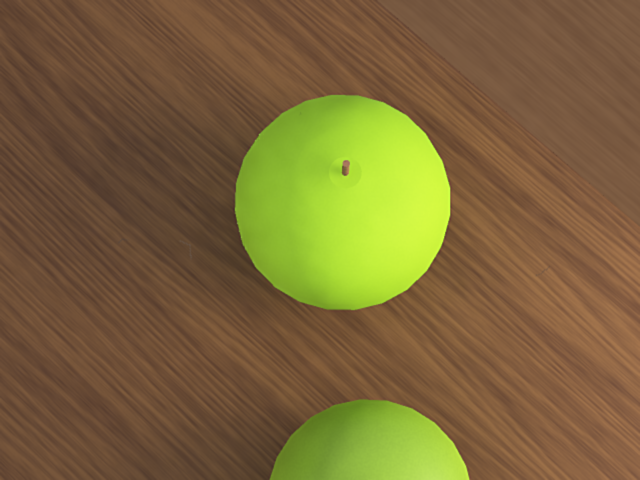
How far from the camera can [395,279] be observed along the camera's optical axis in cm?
50.1

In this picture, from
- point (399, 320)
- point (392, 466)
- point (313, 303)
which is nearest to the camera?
point (392, 466)

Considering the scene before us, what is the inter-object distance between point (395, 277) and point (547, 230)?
3.42 inches

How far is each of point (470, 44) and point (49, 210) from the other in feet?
2.397

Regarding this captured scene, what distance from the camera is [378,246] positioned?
1.604 feet

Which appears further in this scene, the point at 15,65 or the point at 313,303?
the point at 15,65

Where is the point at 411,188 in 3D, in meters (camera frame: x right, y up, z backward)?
(0.032, 0.018, -0.492)

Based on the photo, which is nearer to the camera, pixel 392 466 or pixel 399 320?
pixel 392 466

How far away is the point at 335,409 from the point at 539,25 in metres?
0.805

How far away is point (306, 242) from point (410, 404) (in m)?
0.089

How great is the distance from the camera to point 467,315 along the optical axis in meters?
0.549

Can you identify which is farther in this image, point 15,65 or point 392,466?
point 15,65

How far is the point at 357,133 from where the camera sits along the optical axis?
49.3 centimetres

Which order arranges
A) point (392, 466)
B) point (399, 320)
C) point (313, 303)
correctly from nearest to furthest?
point (392, 466), point (313, 303), point (399, 320)

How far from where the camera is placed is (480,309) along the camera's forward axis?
0.549 meters

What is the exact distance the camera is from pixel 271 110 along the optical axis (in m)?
0.569

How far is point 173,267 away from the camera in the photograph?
552 mm

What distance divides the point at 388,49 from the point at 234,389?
151 millimetres

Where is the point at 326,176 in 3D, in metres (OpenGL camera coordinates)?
(0.002, 0.022, -0.487)

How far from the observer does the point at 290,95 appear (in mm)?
571

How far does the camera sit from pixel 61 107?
569 mm

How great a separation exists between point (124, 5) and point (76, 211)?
0.089 meters

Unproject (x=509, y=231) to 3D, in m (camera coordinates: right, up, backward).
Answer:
(0.074, 0.003, -0.558)
